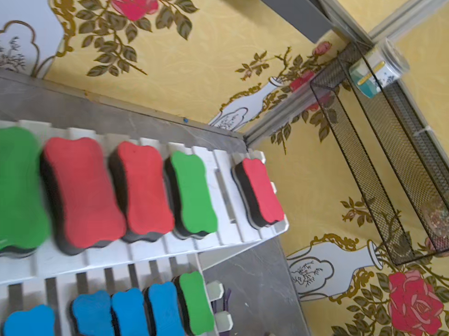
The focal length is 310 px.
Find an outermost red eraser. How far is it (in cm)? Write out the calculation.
Pixel: (91, 224)
Opposite edges: (71, 140), (94, 246)
Span in the image = √((94 - 71)² + (246 - 140)²) = 108 px
True span ≈ 6.8 cm
Distance from the camera = focal length · true span / span in the image = 310 · 6.8 / 108 = 19.5 cm
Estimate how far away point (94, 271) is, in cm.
34.8
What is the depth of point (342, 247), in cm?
77.9
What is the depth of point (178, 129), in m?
0.763
